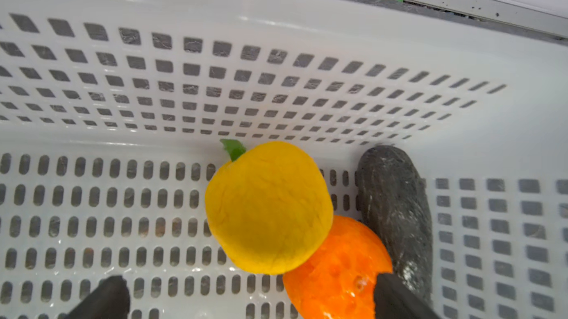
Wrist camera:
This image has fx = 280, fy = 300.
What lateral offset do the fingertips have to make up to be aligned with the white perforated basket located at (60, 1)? left by 5.1 cm
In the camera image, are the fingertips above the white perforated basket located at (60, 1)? no
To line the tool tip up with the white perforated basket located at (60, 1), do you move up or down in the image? up
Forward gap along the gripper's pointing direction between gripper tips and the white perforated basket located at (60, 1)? 2.6 cm
